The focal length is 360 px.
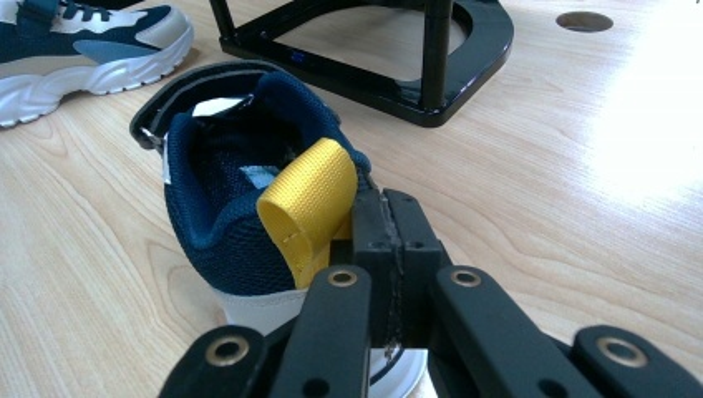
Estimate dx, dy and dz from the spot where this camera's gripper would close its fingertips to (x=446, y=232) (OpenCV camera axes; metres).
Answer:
(0.045, 0.013, 0.089)

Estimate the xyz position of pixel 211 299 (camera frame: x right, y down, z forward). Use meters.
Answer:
(-0.072, 0.053, 0.187)

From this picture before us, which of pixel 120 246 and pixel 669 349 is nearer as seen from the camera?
pixel 669 349

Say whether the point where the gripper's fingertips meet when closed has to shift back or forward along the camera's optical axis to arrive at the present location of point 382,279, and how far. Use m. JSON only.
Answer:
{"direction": "back", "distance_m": 0.033}

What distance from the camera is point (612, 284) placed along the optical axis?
0.563 feet

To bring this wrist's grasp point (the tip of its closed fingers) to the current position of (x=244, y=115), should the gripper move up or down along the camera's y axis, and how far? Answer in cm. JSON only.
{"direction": "up", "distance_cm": 4.0}

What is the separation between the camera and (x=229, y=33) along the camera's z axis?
376 millimetres

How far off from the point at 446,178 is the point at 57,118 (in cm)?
35.1

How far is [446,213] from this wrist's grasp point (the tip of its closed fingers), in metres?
0.110

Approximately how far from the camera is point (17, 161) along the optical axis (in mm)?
290

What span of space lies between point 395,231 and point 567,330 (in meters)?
0.122

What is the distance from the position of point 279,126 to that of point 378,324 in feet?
0.325

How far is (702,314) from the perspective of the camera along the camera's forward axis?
0.159m

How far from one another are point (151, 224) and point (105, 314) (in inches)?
2.34

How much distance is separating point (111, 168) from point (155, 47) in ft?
0.474

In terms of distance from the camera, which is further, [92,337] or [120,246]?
[120,246]

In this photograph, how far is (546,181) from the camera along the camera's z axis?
8.64 inches

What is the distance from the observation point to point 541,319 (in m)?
0.164

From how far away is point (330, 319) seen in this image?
61mm

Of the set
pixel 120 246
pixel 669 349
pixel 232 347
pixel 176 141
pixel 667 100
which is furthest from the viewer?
pixel 667 100

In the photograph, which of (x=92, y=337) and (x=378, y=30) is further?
(x=378, y=30)

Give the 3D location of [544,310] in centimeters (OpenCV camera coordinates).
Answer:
(9.0, 5.2, 16.6)

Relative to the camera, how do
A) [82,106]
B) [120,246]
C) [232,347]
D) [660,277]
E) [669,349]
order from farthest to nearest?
[82,106] → [120,246] → [660,277] → [669,349] → [232,347]

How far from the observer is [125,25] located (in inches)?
13.09

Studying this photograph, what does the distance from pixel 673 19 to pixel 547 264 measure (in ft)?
1.071

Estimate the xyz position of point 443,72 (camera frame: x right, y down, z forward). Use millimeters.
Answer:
(62, -84, 240)

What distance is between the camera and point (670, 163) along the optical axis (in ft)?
0.719
